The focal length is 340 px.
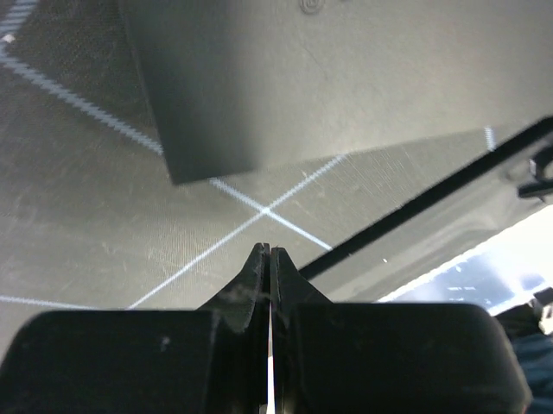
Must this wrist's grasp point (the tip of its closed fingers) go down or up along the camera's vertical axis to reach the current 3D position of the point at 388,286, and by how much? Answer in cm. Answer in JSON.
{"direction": "down", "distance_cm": 4.9}

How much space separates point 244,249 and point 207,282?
35mm

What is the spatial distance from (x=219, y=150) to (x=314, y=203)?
0.287 ft

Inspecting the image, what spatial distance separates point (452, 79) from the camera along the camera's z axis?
0.307ft

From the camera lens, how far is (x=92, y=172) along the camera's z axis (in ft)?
0.366

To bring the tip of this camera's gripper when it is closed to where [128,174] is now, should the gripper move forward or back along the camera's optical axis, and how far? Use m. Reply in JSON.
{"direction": "back", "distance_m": 0.032}

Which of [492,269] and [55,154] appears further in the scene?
[492,269]

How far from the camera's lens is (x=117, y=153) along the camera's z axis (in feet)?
0.358

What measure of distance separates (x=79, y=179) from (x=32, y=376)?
9.7cm

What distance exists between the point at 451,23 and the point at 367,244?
0.515 ft

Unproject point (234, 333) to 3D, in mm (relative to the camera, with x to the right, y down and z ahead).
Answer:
(-5, 15, 41)

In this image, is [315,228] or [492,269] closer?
[315,228]

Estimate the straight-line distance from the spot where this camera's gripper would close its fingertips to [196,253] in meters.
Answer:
0.042

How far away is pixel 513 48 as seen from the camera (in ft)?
0.300

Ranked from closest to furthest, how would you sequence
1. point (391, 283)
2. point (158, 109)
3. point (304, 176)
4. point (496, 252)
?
point (158, 109), point (304, 176), point (391, 283), point (496, 252)

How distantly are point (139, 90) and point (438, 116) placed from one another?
8.9 centimetres

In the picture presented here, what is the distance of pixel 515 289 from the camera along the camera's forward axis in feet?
1.518

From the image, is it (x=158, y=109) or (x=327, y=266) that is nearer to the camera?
(x=158, y=109)

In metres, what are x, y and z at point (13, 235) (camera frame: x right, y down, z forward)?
(-0.097, 0.010, 0.123)

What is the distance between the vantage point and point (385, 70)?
0.276ft

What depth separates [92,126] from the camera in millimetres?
99

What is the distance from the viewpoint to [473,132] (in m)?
0.161

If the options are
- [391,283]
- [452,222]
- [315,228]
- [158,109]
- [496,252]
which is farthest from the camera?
[496,252]

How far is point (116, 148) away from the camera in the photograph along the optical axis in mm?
107

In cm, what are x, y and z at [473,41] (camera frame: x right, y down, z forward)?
(5.0, -4.3, 8.6)

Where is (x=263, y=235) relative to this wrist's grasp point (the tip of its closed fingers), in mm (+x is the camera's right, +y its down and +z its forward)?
(-4, -4, 26)

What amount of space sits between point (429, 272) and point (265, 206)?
20.1 cm
